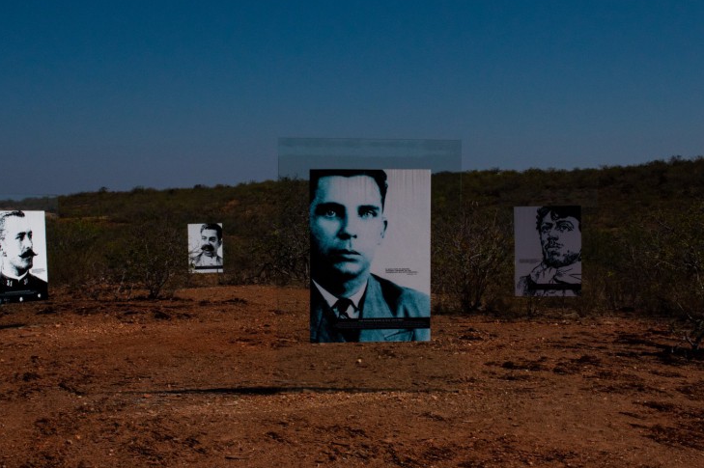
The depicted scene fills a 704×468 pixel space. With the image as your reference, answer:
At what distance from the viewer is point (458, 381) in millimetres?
7204

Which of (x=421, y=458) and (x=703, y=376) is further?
(x=703, y=376)

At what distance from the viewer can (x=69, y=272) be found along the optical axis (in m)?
16.0

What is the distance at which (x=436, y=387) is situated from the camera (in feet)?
22.7

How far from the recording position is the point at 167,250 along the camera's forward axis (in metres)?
15.4

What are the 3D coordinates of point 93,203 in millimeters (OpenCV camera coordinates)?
(-19948, -2383, 55267)

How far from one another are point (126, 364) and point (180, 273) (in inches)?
344

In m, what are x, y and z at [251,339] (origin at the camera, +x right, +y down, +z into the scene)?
(-1.32, 1.38, 9.48)

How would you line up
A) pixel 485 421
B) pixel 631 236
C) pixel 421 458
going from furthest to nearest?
1. pixel 631 236
2. pixel 485 421
3. pixel 421 458

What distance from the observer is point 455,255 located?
10816 mm

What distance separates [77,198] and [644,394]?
6020 cm

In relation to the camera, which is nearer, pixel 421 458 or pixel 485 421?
pixel 421 458

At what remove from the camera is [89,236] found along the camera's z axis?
18733 mm

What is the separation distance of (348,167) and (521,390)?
2723 millimetres

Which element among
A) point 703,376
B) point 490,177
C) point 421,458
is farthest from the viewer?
point 490,177

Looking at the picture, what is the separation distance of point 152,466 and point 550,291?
873 cm

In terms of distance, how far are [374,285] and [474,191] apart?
113 ft

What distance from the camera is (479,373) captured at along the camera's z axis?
301 inches

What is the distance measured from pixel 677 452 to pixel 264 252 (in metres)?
11.3

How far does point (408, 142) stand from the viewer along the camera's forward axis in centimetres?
625

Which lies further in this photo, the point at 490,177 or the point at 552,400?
the point at 490,177

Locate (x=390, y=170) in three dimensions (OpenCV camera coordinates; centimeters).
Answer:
(33, -54, 626)

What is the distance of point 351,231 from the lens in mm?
6230
